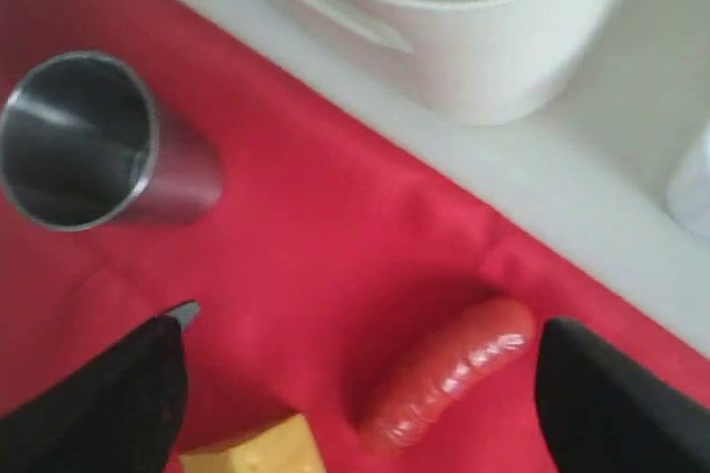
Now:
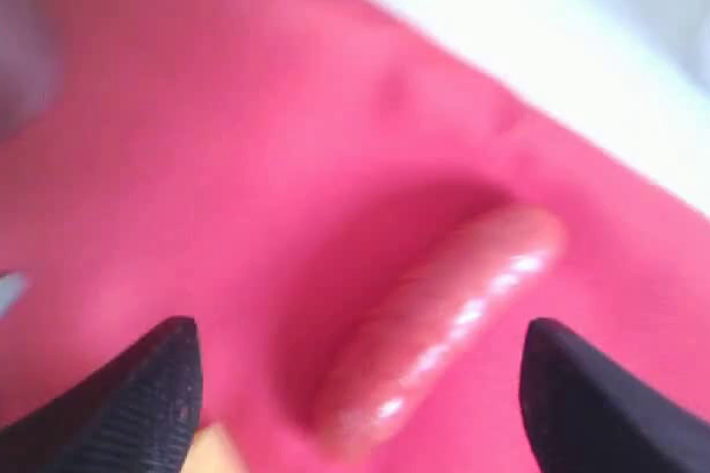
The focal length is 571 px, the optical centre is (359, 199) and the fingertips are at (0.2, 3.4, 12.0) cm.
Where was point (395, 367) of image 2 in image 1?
[410, 398]
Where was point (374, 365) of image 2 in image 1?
[399, 393]
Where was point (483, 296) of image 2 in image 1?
[470, 359]
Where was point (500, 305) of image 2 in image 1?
[483, 367]
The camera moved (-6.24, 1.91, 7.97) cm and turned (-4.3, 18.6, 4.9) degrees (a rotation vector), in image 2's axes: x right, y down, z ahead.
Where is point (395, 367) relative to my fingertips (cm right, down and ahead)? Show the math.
Match in image 1: (410, 398)
Lens distortion: small
Without the rotation = (410, 398) rotated by (4.3, -18.6, -4.9) degrees = (238, 357)
Shift in x = 238 - 395 = -157 px
Pixels from centre = 238 - 359 = -121 px
Depth = (focal length × move right - pixels from centre × move ahead) / shift = (571 × (-6.24) - (-121) × 7.97) / (-157) = (-3563.04 - (-964.37)) / (-157) = -2598.67 / (-157) = 16.6 cm
Right of the camera = (x - centre x) × depth / focal length = (395 - 359) × 16.6 / 571 = 1.0 cm
Down from the camera = (y - centre y) × depth / focal length = (367 - 199) × 16.6 / 571 = 4.9 cm
Offset = (right, down, depth) - fingertips = (1.0, 4.9, 16.6) - (0.2, 3.4, 12.0) = (0.8, 1.5, 4.6) cm
If I closed now, would that point be between the fingertips? no
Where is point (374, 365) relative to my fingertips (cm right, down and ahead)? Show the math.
Match in image 1: (399, 393)
Lens distortion: small
Without the rotation = (399, 393) rotated by (4.3, -18.6, -4.9) degrees = (227, 354)
Shift in x = 227 - 374 = -147 px
Pixels from centre = 227 - 359 = -132 px
Depth = (focal length × move right - pixels from centre × move ahead) / shift = (571 × (-6.24) - (-132) × 7.97) / (-147) = (-3563.04 - (-1052.04)) / (-147) = -2511 / (-147) = 17.1 cm
Right of the camera = (x - centre x) × depth / focal length = (374 - 359) × 17.1 / 571 = 0.4 cm
Down from the camera = (y - centre y) × depth / focal length = (365 - 199) × 17.1 / 571 = 5.0 cm
Offset = (right, down, depth) - fingertips = (0.4, 5.0, 17.1) - (0.2, 3.4, 12.0) = (0.2, 1.6, 5.1) cm
If I closed now, would that point be between the fingertips? no
